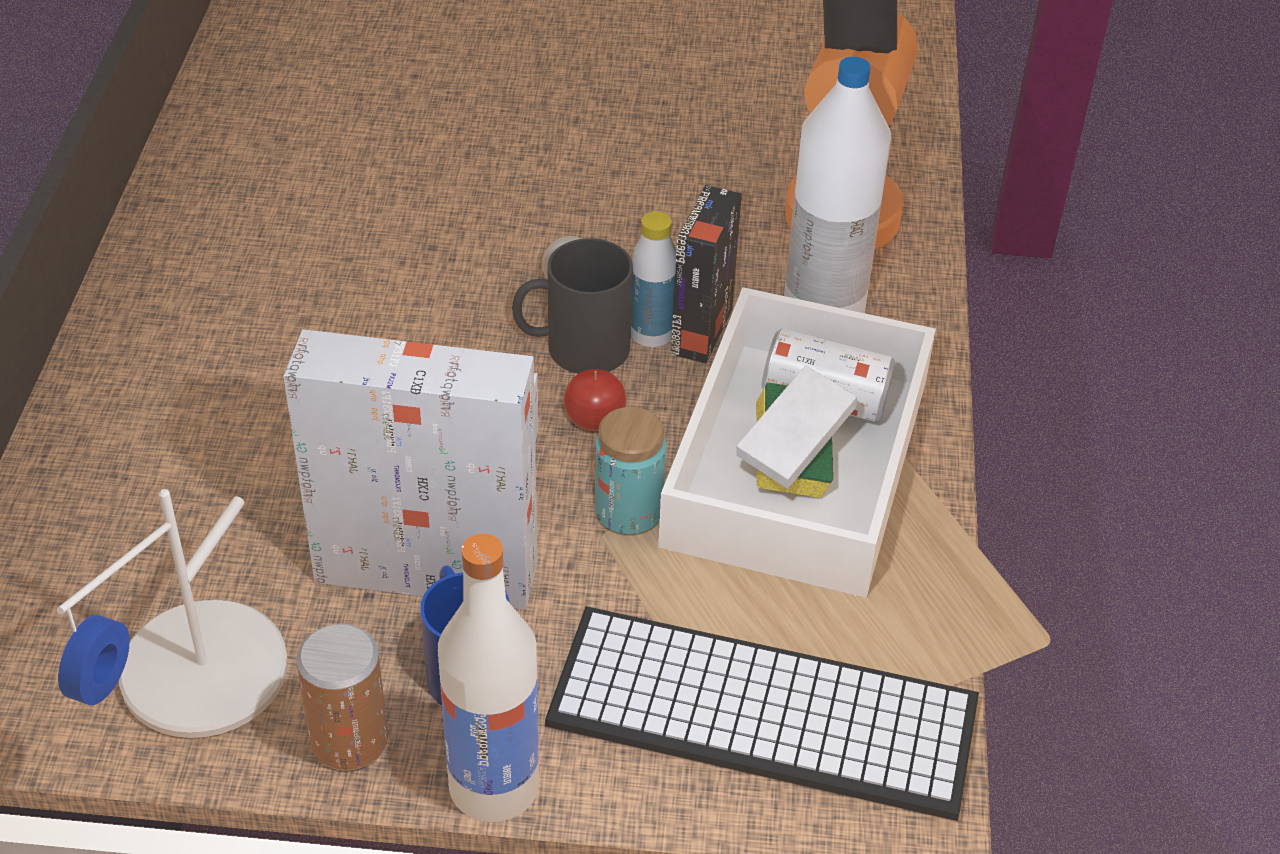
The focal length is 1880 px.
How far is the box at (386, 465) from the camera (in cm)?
160.8
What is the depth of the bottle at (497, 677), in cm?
144.9
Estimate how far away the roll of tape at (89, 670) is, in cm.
138.9
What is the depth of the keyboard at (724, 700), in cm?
162.1
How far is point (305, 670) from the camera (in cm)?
151.2
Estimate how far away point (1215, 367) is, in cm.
329.3
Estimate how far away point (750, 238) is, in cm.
209.6
